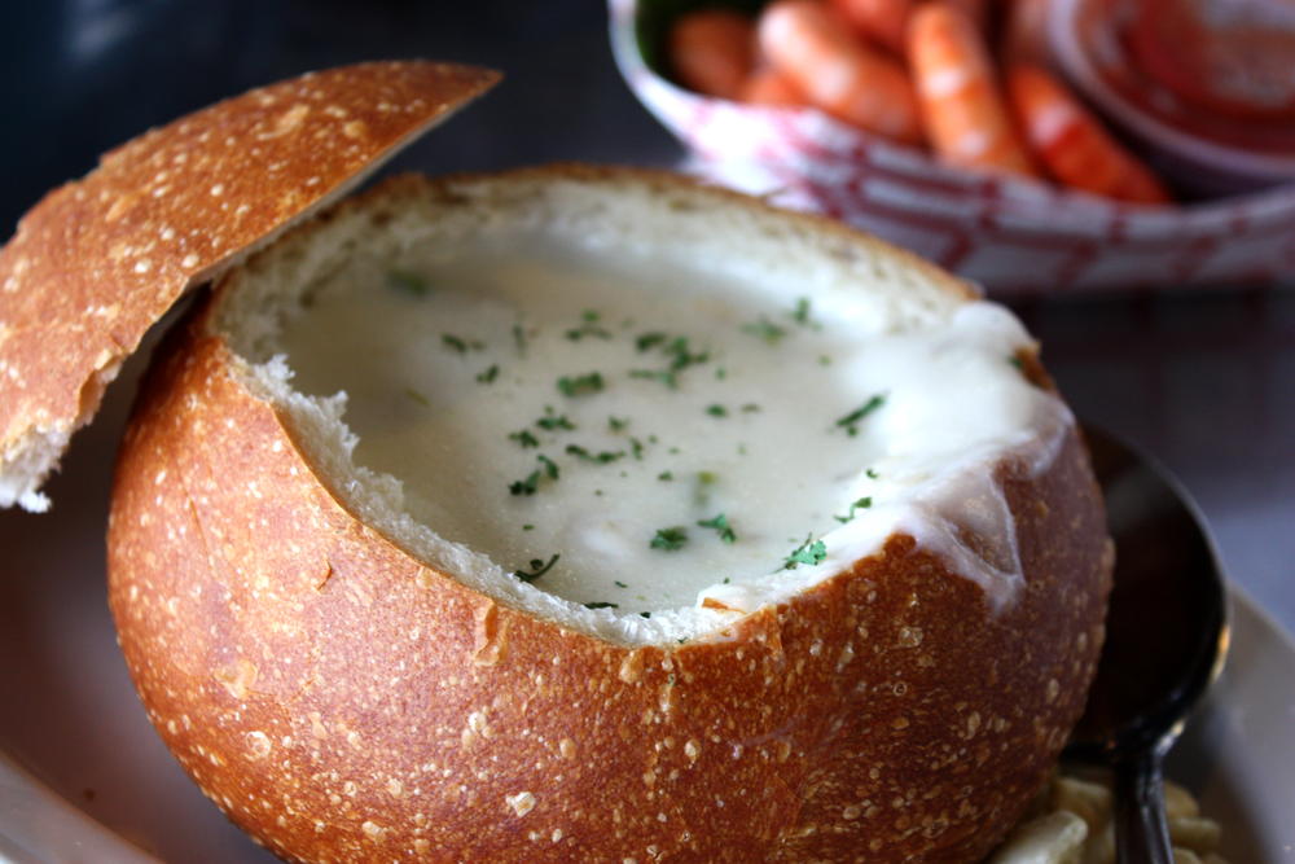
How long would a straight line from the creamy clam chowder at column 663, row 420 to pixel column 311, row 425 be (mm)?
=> 51 millimetres
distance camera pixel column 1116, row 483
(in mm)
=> 311 millimetres
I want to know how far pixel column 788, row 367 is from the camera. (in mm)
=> 286 millimetres
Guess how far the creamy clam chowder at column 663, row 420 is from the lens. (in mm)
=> 275 millimetres
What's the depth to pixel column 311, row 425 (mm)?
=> 252 millimetres
